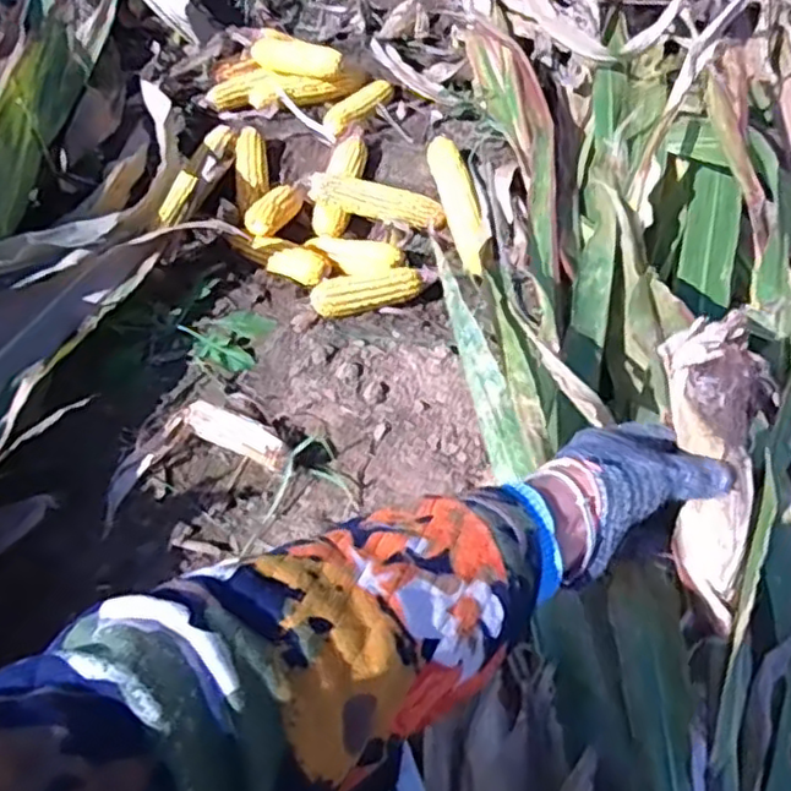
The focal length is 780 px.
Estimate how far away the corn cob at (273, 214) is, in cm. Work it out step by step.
Edges: (248, 233), (299, 187)
Actual size ≈ 10.0 cm
Size in the image = √((299 − 248)² + (233 − 187)²) = 69 px
Distance = focal length × actual size ÷ size in the image = 780 × 10.0 ÷ 69 = 113.0 cm
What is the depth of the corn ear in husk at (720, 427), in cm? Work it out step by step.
Edges: (703, 317), (726, 636)
Actual size ≈ 20.3 cm
Size in the image = √((726 − 703)² + (636 − 317)²) = 320 px
Distance = focal length × actual size ÷ size in the image = 780 × 20.3 ÷ 320 = 49.5 cm
